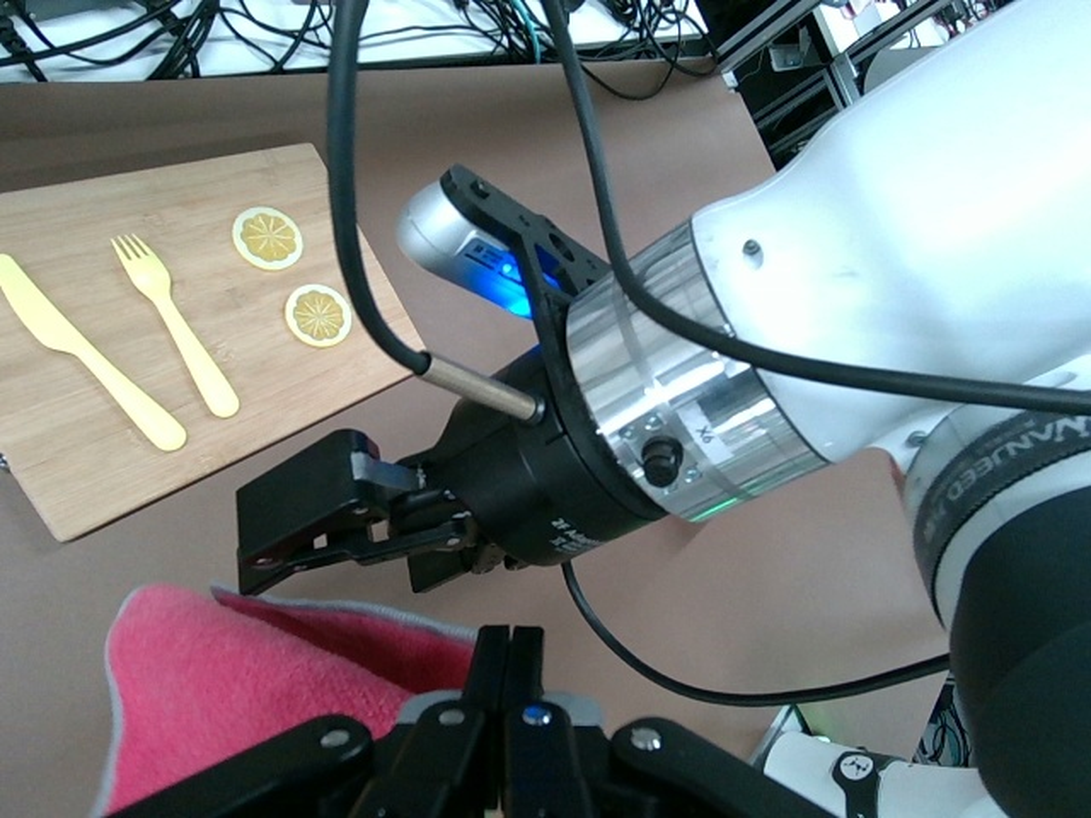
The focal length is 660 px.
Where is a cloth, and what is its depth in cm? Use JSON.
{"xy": [217, 673], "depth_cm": 22.7}
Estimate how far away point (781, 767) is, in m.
0.84
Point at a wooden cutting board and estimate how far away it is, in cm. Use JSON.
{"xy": [86, 467], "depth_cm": 46.8}
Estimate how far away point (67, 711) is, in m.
0.44
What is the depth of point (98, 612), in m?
0.46
